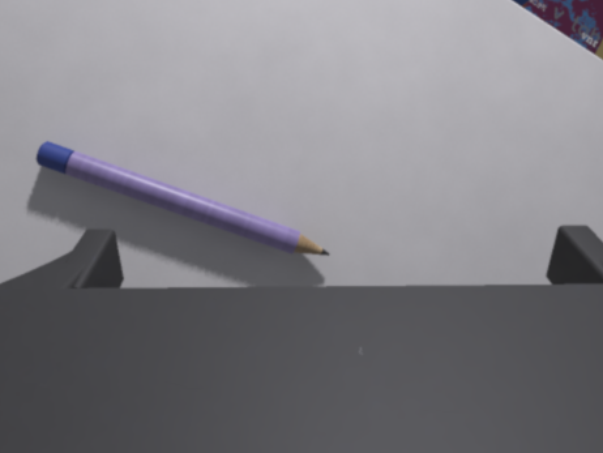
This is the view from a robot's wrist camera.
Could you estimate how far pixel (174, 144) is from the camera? approx. 22.7 cm
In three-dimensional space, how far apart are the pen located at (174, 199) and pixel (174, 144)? approx. 2.7 cm
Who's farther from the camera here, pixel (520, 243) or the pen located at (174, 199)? pixel (520, 243)
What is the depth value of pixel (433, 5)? approx. 24.6 cm
